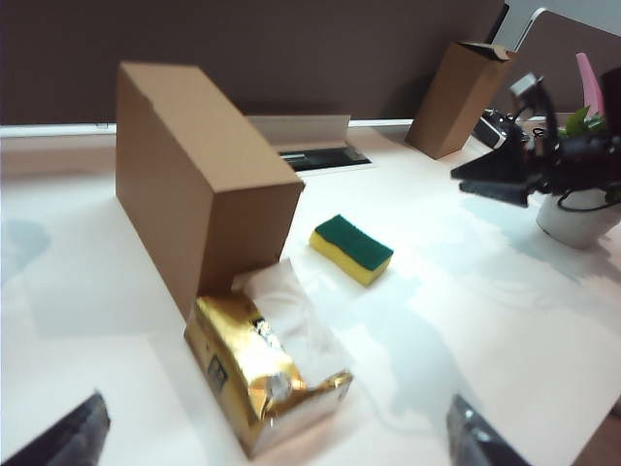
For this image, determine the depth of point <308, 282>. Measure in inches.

22.1

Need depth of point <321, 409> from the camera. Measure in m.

0.399

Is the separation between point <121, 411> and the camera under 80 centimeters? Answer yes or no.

Yes

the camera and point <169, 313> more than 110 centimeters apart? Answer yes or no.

No

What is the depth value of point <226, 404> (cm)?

38.1

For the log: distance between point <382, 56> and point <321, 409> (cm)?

74.3

